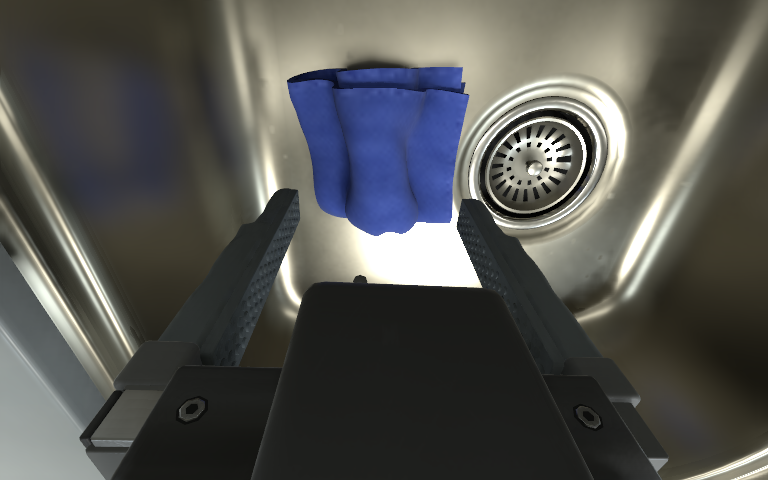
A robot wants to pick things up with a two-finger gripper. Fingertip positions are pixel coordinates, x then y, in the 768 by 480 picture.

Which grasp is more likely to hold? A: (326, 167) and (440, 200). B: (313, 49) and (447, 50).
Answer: A

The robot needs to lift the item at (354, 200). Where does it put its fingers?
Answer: [[330, 92], [476, 91]]

